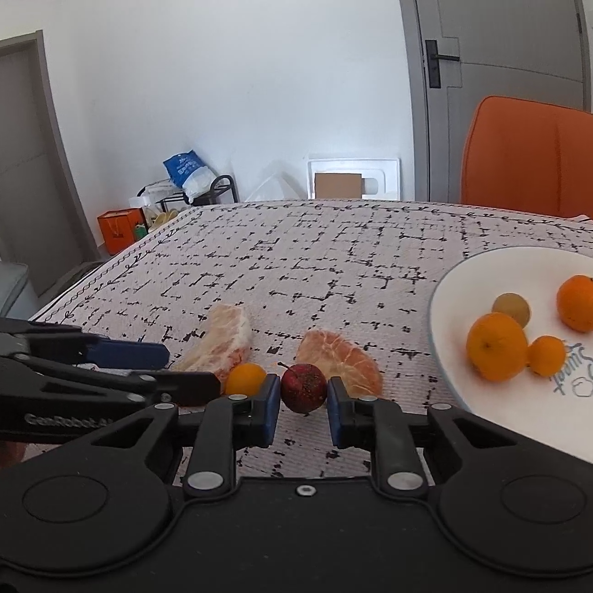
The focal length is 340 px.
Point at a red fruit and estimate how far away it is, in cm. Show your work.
Pixel: (302, 382)
Edge pixels: (303, 363), (303, 413)
Apparent size = 413 - 363 = 50 px
Real size ~ 2.0 cm
Distance = focal length * real size / apparent size = 340 * 2.0 / 50 = 13.6 cm
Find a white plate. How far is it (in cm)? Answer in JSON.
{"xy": [581, 413], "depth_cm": 13.8}
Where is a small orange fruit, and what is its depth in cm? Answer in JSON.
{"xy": [495, 340], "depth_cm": 15.5}
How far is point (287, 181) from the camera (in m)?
1.768
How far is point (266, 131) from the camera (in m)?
1.639
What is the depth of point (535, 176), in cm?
53.1
